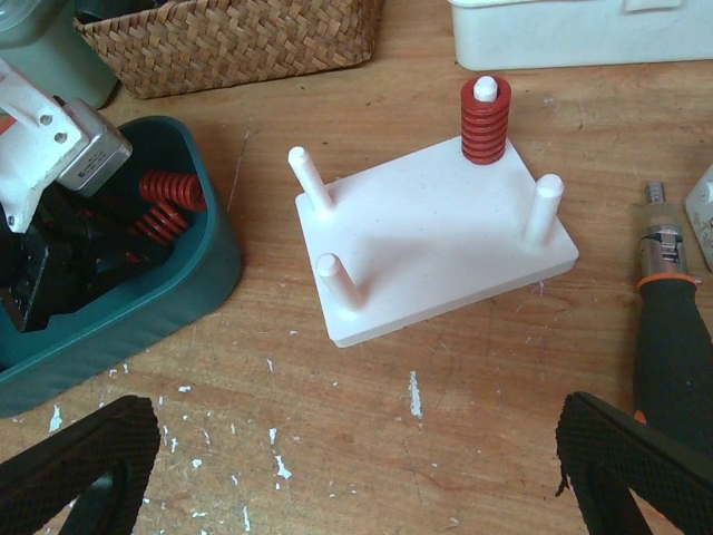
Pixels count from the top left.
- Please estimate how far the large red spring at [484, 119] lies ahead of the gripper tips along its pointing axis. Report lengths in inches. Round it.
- 8 inches.
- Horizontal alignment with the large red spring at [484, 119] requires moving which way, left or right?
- Right.
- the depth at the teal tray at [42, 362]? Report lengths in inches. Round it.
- 10 inches.
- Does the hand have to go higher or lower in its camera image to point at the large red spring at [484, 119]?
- Up.
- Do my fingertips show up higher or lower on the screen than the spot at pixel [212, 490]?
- Higher.
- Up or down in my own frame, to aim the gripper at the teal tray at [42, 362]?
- Down.
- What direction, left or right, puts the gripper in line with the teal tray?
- Left.
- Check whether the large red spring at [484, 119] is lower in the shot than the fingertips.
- No.
